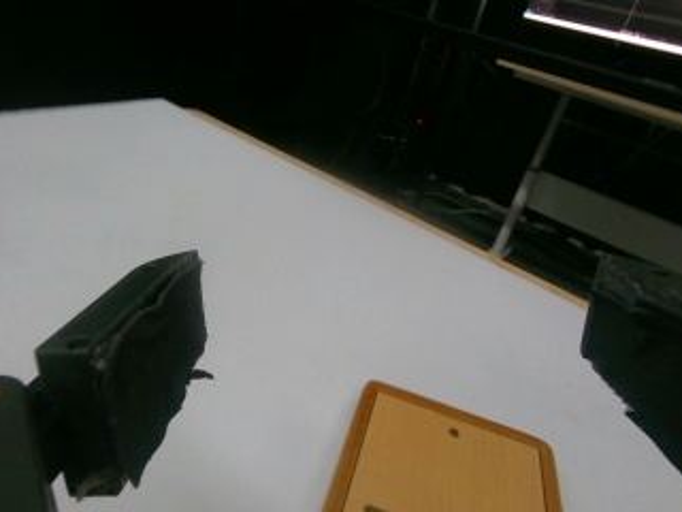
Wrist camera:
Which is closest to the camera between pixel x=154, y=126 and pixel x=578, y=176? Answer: pixel x=154, y=126
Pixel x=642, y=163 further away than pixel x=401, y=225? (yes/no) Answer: yes
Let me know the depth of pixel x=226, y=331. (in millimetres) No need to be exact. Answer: 336 millimetres
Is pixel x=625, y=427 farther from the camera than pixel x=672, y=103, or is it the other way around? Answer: pixel x=672, y=103
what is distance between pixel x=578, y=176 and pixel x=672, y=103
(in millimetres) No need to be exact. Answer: 680 millimetres
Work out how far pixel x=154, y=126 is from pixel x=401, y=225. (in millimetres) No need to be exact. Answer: 367 millimetres
